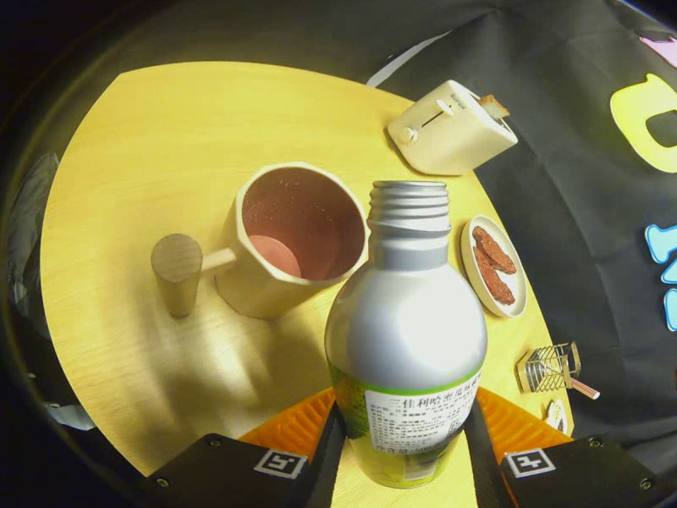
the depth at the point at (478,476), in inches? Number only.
2.3
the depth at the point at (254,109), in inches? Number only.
13.1
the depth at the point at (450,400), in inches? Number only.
3.1
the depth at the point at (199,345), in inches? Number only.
7.3
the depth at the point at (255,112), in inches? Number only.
13.0
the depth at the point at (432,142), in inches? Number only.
15.2
